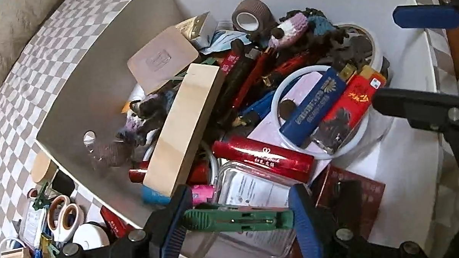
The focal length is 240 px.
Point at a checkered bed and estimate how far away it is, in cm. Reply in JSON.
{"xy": [61, 22], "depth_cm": 51.7}
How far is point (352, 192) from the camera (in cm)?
15.4
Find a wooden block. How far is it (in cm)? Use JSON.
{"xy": [187, 132], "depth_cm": 19.4}
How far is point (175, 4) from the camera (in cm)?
29.5
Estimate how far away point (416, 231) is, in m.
0.09
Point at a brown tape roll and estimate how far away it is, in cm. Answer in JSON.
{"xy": [252, 16], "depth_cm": 25.3}
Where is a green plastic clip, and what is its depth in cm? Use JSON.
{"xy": [237, 219], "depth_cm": 9.8}
